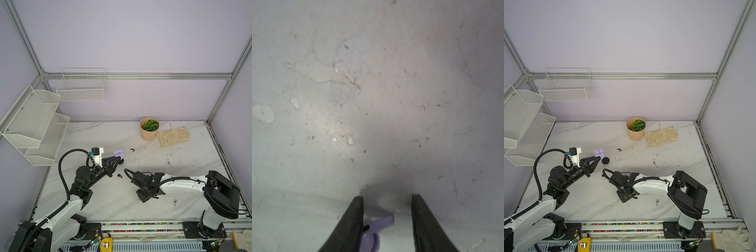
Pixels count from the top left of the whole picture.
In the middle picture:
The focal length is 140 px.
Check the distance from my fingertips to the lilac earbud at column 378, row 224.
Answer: about 1.8 cm
